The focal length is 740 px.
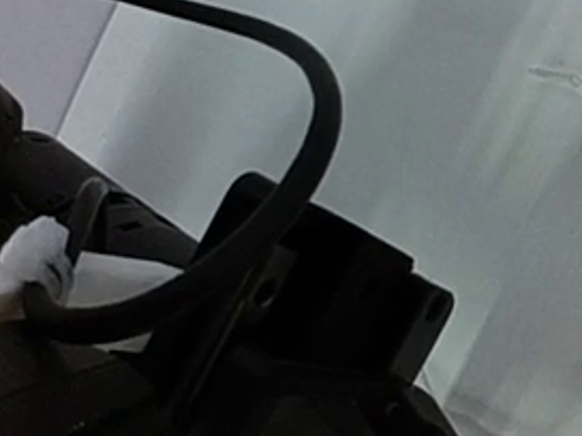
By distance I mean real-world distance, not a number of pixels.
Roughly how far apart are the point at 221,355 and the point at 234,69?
0.30 metres

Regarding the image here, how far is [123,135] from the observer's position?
0.51 metres

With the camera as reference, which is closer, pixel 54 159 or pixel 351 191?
pixel 54 159

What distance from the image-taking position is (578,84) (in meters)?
0.24

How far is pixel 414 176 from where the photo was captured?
0.949ft

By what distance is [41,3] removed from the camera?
0.57 m

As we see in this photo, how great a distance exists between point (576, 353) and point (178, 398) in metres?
0.14

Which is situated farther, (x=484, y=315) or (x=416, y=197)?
(x=416, y=197)

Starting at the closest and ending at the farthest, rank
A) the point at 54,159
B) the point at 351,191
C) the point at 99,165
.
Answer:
the point at 54,159 < the point at 351,191 < the point at 99,165

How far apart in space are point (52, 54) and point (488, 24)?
16.74 inches

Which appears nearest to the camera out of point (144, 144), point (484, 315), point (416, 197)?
point (484, 315)

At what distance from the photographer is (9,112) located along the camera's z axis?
170mm

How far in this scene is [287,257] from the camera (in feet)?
0.48

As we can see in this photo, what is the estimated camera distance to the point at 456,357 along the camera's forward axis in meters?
0.25

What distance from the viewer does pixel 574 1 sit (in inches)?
9.73

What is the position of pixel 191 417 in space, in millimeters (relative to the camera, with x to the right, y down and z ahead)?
(-19, 38, 136)

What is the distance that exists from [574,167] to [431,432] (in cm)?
11.8

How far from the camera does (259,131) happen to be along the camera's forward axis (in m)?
0.38

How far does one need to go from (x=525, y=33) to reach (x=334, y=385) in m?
0.18

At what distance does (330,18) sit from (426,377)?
0.19 metres

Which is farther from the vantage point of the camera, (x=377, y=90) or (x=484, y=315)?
(x=377, y=90)

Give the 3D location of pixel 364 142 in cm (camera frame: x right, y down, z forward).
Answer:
(3.2, -3.3, 31.7)

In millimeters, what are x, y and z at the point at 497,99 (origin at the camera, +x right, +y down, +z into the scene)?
(77, -44, 265)
